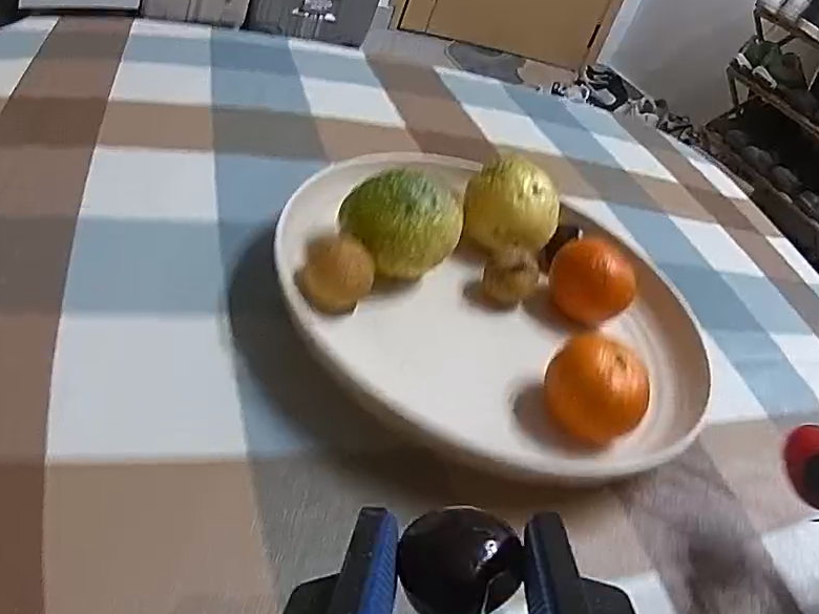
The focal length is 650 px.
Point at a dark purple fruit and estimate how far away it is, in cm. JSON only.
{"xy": [459, 568], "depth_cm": 11.6}
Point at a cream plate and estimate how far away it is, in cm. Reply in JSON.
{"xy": [436, 377], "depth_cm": 25.0}
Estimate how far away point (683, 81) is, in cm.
223.7
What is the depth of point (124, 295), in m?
0.225
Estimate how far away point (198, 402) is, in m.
0.205
